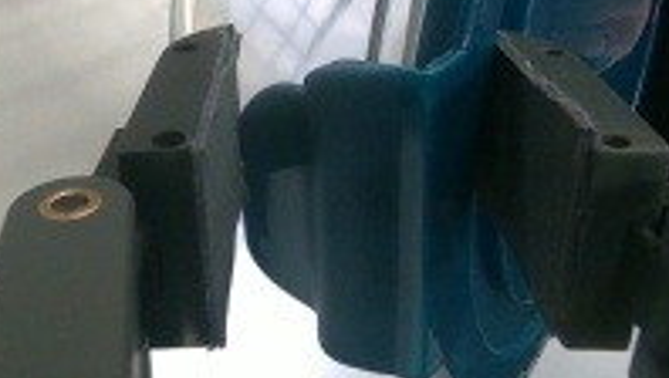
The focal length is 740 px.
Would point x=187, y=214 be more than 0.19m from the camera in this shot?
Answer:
No
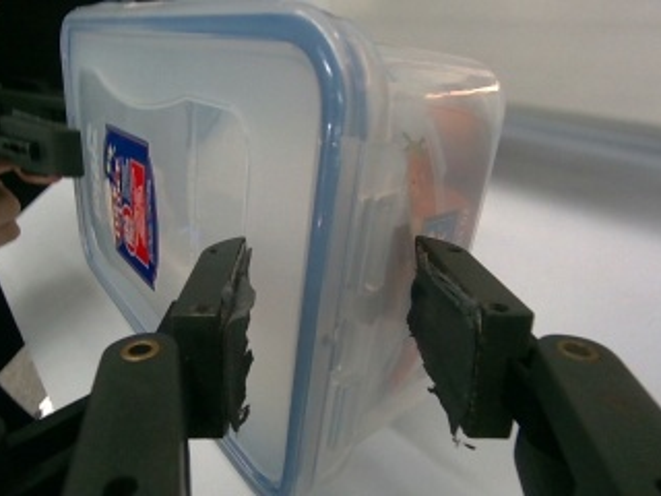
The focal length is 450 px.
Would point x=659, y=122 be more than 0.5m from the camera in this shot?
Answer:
No
